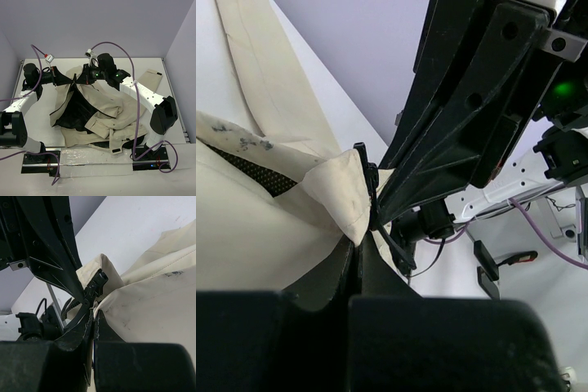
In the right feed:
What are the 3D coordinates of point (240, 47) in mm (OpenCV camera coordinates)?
(-247, -242, 505)

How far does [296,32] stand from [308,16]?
4.3 centimetres

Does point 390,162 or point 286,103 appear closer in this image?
point 390,162

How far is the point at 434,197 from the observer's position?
7.58 inches

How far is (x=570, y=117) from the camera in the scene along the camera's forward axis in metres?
0.263

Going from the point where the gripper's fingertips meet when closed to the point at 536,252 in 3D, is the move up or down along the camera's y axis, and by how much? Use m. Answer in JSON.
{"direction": "down", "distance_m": 0.196}

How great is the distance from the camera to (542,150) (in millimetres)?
511

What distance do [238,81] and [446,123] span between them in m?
0.455

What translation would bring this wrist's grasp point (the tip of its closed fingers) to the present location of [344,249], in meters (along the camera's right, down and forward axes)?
(-0.002, 0.001, -0.033)

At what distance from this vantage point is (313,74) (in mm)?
684

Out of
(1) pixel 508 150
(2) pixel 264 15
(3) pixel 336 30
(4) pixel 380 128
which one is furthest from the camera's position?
(4) pixel 380 128

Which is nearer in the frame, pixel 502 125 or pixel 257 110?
pixel 502 125

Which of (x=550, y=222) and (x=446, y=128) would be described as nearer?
(x=446, y=128)

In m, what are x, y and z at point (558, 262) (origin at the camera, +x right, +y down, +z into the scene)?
(0.630, 0.253, 1.246)

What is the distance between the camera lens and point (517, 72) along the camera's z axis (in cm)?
15.1

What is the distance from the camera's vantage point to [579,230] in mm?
773

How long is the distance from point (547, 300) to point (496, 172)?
1383 millimetres

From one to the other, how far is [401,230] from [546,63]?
1.870ft

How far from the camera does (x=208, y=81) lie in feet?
1.455

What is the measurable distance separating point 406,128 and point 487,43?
0.169ft

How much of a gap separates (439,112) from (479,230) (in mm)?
1089

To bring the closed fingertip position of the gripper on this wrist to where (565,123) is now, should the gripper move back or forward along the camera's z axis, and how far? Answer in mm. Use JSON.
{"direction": "forward", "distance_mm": 120}

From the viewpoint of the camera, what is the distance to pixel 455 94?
0.150 meters

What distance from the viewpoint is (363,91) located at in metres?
0.798

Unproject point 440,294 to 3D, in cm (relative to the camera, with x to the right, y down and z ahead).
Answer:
(11.9, 24.2, 79.2)

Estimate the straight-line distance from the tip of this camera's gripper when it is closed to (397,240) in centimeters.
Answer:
54.9

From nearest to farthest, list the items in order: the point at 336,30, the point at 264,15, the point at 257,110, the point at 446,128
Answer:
1. the point at 446,128
2. the point at 257,110
3. the point at 264,15
4. the point at 336,30
